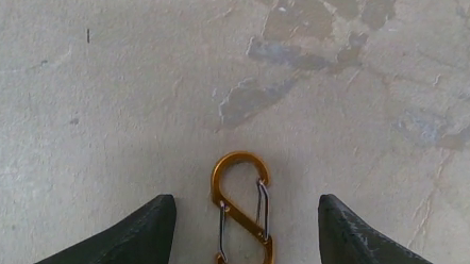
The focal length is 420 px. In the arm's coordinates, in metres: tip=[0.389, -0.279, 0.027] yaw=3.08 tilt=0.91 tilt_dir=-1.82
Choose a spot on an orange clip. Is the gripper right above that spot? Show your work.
Orange clip: at (242, 233)
Where the gripper would land: (238, 200)
Gap right in the image ≈ 0.002 m
Gap up in the image ≈ -0.012 m
Image right, in the arm's axes = (cos(yaw), sin(yaw)) = (cos(3.08), sin(3.08)) = (-0.998, 0.062)
Image up, in the arm's axes = (-sin(yaw), cos(yaw)) = (-0.062, -0.998)
Move = gap right × image right + gap up × image up = 0.002 × (-0.998, 0.062) + (-0.012) × (-0.062, -0.998) = (-0.001, 0.012) m
Goal = tip + move = (0.389, -0.279) + (-0.001, 0.012) = (0.388, -0.267) m
Distance to move = √((-0.001)² + 0.012²) = 0.012 m
Lined up (within 0.02 m)? 0.012 < 0.02, so yes
